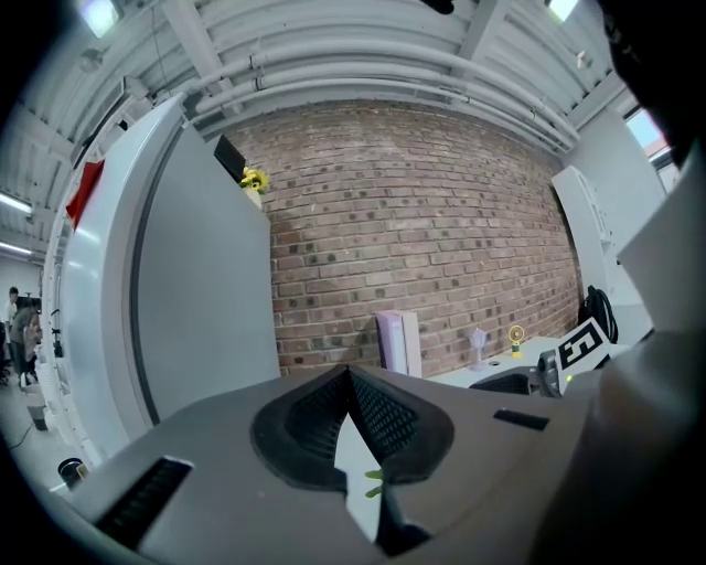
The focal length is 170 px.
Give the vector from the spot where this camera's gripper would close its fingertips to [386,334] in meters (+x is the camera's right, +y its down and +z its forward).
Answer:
(0.094, 0.103, 0.365)

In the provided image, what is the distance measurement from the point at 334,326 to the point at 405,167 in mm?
896

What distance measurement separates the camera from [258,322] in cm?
48.5

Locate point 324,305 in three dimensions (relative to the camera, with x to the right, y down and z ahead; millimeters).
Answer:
(-113, 96, 683)

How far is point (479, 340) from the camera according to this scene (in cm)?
60.4

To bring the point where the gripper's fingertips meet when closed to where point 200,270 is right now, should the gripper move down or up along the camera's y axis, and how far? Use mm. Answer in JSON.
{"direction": "up", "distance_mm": 76}

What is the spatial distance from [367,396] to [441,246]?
806 mm

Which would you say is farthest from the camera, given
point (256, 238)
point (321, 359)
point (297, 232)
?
point (297, 232)

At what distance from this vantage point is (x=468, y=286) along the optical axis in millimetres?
712

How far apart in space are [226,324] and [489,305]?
1.061 m

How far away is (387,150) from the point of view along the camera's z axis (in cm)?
79.4

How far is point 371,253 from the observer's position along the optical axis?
714 mm

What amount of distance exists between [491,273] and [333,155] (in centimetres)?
105.8

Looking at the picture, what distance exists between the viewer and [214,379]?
25.2 cm

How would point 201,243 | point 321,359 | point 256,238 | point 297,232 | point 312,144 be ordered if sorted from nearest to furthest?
point 201,243 < point 256,238 < point 321,359 < point 297,232 < point 312,144

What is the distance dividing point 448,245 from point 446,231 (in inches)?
2.97

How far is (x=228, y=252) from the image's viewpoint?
36.5 centimetres

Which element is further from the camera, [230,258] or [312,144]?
[312,144]

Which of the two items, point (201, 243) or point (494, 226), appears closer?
point (201, 243)

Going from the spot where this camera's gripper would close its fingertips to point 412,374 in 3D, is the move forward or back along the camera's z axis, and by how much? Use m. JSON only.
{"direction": "forward", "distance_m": 0.302}

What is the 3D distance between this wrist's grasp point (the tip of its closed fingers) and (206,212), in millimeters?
422

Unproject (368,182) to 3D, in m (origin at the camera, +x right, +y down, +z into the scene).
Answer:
(0.085, -0.500, 0.760)

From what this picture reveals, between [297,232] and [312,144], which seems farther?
[312,144]

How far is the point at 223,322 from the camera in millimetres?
319

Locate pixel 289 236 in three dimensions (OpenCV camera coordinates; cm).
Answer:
(-28.4, -20.7, 71.5)

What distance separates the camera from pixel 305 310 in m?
0.677

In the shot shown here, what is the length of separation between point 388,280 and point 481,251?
0.545m
